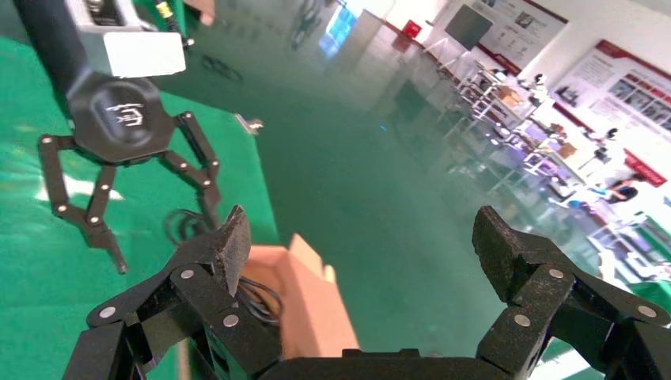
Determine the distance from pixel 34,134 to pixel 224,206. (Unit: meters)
0.315 m
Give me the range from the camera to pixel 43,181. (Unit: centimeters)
49.2 cm
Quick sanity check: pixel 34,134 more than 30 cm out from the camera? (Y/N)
Y
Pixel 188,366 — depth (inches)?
17.0 in
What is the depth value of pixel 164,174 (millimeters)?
626 mm
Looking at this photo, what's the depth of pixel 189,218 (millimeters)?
588 mm
